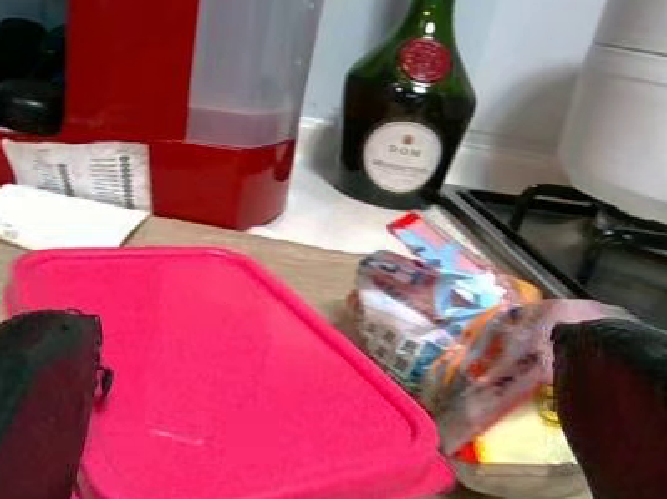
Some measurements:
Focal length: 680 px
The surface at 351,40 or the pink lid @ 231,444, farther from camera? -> I think the surface at 351,40.
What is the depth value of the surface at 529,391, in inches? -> Its depth is about 8 in.
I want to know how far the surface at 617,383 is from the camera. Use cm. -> About 9 cm.
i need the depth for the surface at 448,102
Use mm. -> 494 mm, roughly.
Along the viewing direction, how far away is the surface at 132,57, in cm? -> Roughly 35 cm from the viewpoint.
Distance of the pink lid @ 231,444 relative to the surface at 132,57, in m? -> Around 0.29 m, point to point.
